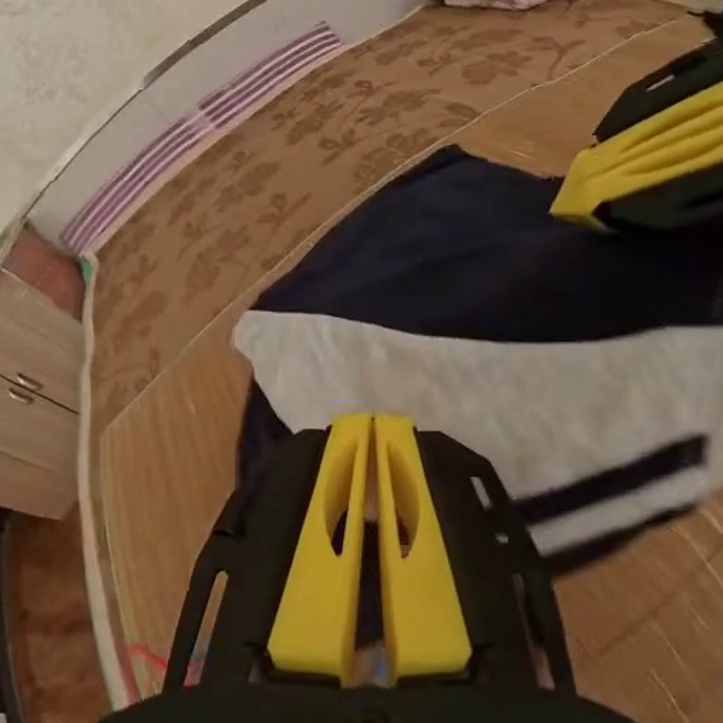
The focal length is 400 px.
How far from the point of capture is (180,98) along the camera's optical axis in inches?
46.48

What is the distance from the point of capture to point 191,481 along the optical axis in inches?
22.97

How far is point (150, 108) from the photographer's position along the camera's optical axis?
1.162 metres

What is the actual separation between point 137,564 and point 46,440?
1194 mm

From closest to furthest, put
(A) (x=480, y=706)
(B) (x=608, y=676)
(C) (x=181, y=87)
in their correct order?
(A) (x=480, y=706) → (B) (x=608, y=676) → (C) (x=181, y=87)

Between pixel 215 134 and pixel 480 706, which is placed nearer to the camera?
pixel 480 706

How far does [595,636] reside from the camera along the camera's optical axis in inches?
10.36

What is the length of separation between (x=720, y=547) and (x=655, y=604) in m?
0.086

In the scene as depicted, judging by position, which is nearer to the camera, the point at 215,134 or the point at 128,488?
the point at 128,488

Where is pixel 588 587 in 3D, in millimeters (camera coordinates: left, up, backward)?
(-207, -199, -288)

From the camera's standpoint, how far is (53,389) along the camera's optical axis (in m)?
1.229

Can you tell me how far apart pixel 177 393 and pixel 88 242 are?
1.069 meters

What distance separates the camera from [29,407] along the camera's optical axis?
3.976ft

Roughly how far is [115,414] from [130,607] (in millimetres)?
419

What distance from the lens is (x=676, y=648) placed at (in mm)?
224

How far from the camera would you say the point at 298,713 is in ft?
0.137

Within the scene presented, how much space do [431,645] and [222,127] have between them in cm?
161.8

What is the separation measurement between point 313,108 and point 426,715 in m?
1.315

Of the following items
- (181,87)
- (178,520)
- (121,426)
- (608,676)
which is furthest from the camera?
(181,87)

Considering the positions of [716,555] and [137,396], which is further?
[137,396]

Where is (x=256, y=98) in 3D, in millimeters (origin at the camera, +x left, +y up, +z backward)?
(378, 951, -1267)

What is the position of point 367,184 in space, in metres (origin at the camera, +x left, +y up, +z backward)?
(-0.010, 0.349, -0.754)

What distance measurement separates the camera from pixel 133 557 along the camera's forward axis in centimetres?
56.7
